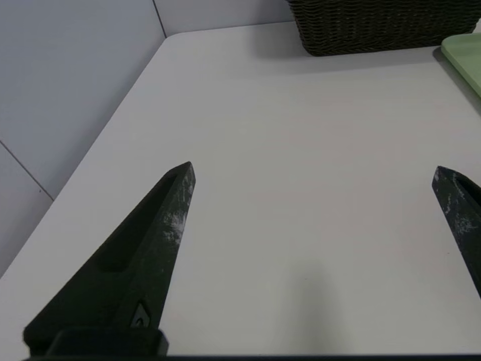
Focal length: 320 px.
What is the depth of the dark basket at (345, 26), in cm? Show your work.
Real size ≈ 24.2 cm
Edge pixels: (298, 28), (473, 28)
Apparent size = 473 − 298 = 175 px
Depth = focal length × real size ÷ apparent size = 320 × 24.2 ÷ 175 = 44.3 cm
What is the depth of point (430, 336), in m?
0.182
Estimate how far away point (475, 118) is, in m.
0.322
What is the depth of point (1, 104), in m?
0.266
